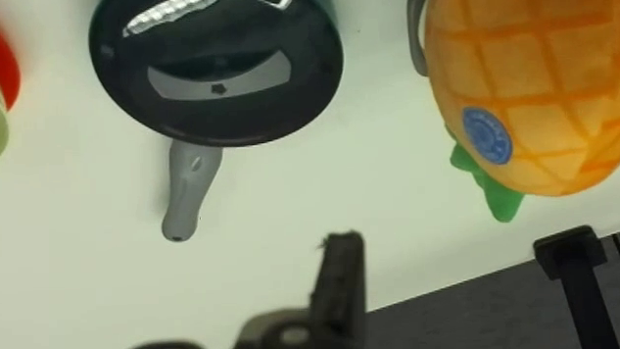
The distance between the lens and the surface at (432, 263) is 0.530 m.
Given the surface at (186, 224) and the surface at (51, 287), the farther one from the lens is the surface at (51, 287).
The image puts the surface at (326, 167) at a depth of 0.445 m.
